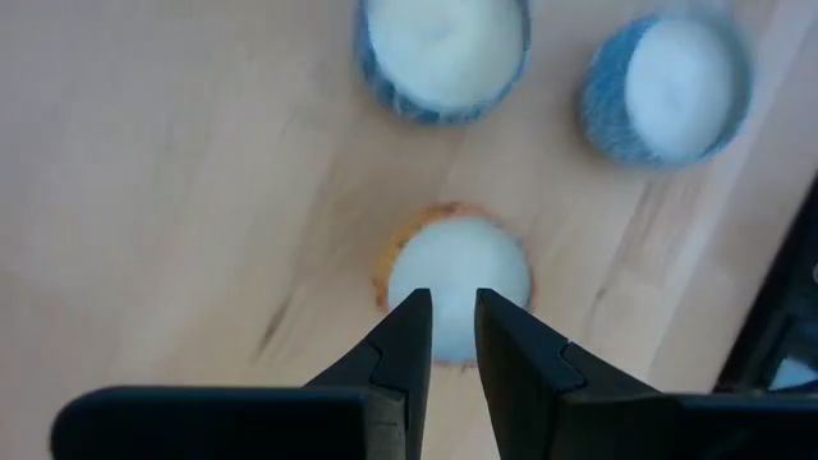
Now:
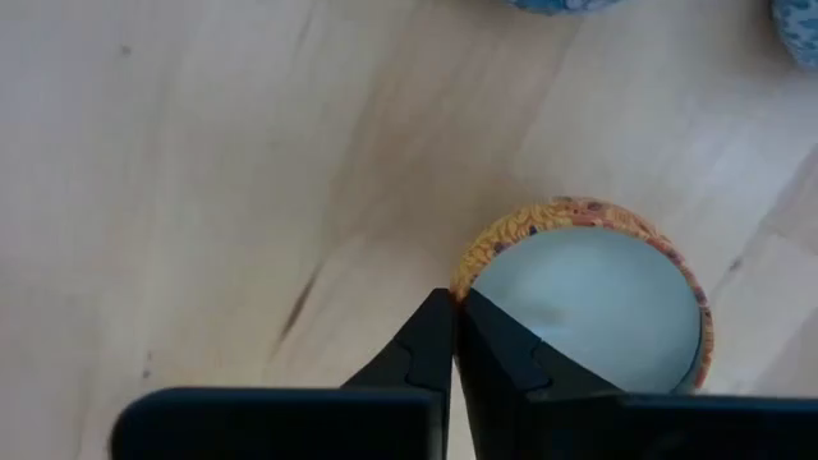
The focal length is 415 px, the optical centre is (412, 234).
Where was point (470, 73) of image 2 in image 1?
[392, 162]
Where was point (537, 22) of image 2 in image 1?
[433, 131]
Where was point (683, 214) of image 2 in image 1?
[553, 255]
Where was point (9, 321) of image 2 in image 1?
[58, 338]
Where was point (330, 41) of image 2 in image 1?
[301, 144]
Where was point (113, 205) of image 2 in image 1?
[147, 250]
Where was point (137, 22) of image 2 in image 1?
[180, 134]
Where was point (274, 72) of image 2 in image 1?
[264, 163]
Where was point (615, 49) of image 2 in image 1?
[486, 146]
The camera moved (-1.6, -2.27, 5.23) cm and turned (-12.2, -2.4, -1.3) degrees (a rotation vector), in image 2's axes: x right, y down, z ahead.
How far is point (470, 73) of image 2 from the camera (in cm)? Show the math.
In image 1: (392, 162)
Lens distortion: small
With the camera's turn undone = (392, 162) rotated by (12.2, 2.4, 1.3) degrees = (412, 66)
Disparity in x = 412 - 470 = -58 px
Pixels from centre = 412 - 412 = 0 px
Depth = (focal length * move right - pixels from centre * move ahead) / disparity = (415 * (-1.6) - 0 * 5.23) / (-58) = (-664 - 0) / (-58) = -664 / (-58) = 11.4 cm
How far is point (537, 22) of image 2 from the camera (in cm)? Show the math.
In image 1: (433, 131)
Lens distortion: small
With the camera's turn undone = (433, 131) rotated by (12.2, 2.4, 1.3) degrees = (457, 31)
Disparity in x = 457 - 537 = -80 px
Pixels from centre = 457 - 412 = 45 px
Depth = (focal length * move right - pixels from centre * move ahead) / disparity = (415 * (-1.6) - 45 * 5.23) / (-80) = (-664 - 235.35) / (-80) = -899.35 / (-80) = 11.2 cm
